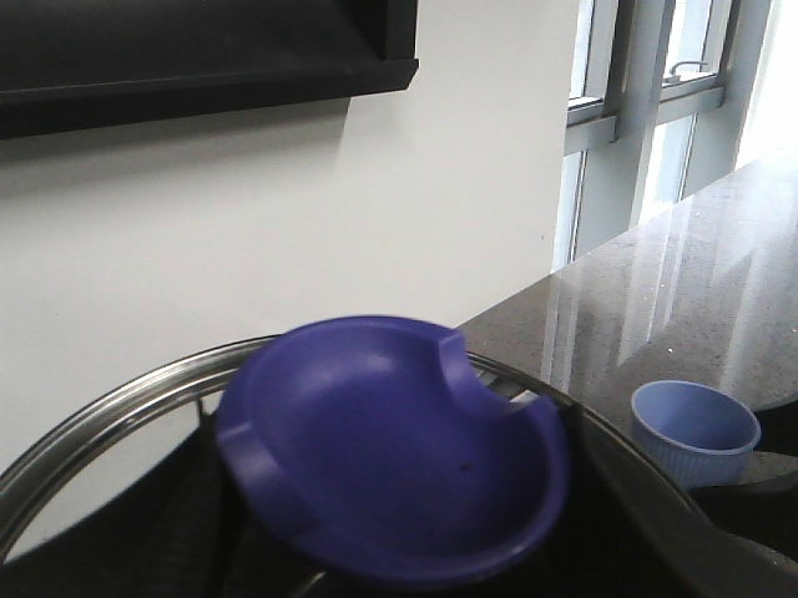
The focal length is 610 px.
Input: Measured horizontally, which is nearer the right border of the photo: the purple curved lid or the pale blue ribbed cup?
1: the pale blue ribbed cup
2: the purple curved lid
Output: 1
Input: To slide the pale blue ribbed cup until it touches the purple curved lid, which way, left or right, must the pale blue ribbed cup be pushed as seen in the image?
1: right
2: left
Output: 2
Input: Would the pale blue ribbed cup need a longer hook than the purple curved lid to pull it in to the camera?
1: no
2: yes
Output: 2
